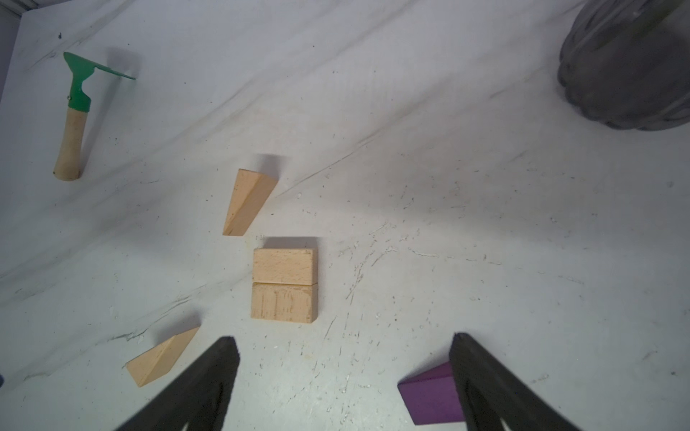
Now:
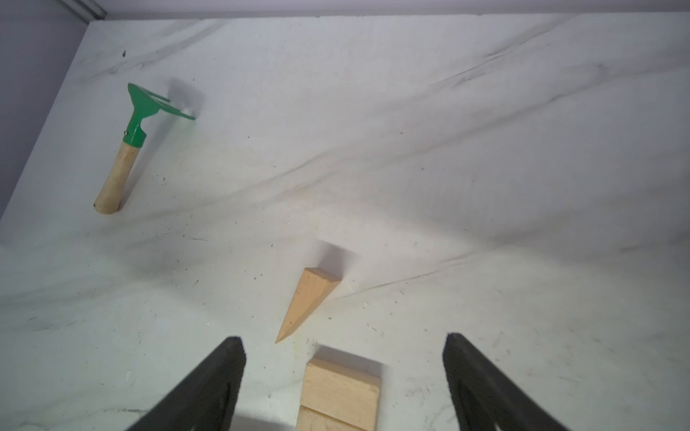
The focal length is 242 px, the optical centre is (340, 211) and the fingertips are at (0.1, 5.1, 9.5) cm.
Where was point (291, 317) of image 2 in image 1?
[233, 209]
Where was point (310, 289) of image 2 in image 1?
[245, 184]
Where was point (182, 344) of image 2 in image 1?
[153, 271]
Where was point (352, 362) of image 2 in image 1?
[293, 243]
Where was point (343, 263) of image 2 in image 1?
[278, 167]
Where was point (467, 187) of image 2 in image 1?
[370, 78]
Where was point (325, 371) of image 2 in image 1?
[269, 250]
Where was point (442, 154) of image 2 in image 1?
[348, 56]
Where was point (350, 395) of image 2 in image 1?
[290, 262]
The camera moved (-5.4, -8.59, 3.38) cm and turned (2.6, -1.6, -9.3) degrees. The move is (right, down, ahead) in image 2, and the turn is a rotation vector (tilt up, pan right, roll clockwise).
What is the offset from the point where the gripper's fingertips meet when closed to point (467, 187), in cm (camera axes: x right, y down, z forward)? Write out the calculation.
Same point in image 1: (370, 78)
Lens distortion: small, but non-square pixels can throw off triangulation
Depth ≈ 20.9 cm
Right of the camera ≈ 10.9 cm
Down from the camera ≈ -1.9 cm
Offset = (right, down, depth) − fingertips = (10.9, -1.9, 20.9) − (0.1, 5.1, 9.5) = (10.8, -7.0, 11.4) cm
Between the fingers? no
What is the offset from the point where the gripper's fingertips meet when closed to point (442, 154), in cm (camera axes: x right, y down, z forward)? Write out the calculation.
Same point in image 1: (348, 56)
Lens distortion: small, but non-square pixels can throw off triangulation
Depth ≈ 22.1 cm
Right of the camera ≈ 9.3 cm
Down from the camera ≈ -4.8 cm
Offset = (right, down, depth) − fingertips = (9.3, -4.8, 22.1) − (0.1, 5.1, 9.5) = (9.2, -9.9, 12.6) cm
Between the fingers? no
